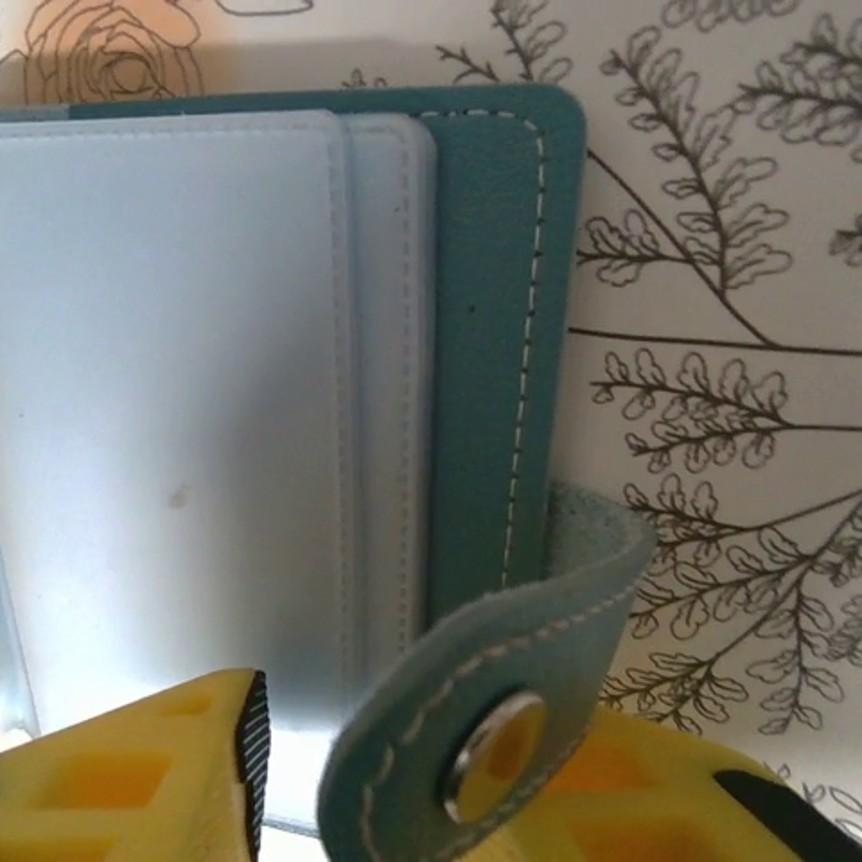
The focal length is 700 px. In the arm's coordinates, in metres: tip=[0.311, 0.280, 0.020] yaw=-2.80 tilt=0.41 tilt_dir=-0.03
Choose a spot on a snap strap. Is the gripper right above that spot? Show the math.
Snap strap: at (512, 717)
Spot straight below the gripper: (346, 697)
Offset right in the image ≈ 0.024 m
Offset up in the image ≈ 0.021 m (measured in the arm's xy plane; from this camera angle, the point appears below the landing spot)
Image right, in the arm's axes = (cos(yaw), sin(yaw)) = (cos(-2.80), sin(-2.80)) = (-0.942, -0.335)
Image up, in the arm's axes = (-sin(yaw), cos(yaw)) = (0.335, -0.942)
Move = offset right × image right + offset up × image up = 0.024 × (-0.942, -0.335) + 0.021 × (0.335, -0.942) = (-0.016, -0.028) m
Target = tip + move = (0.311, 0.280) + (-0.016, -0.028) = (0.295, 0.252) m
Length of the move = √((-0.016)² + (-0.028)²) = 0.032 m
Lined up (within 0.02 m)? 0.032 ≥ 0.02, so no
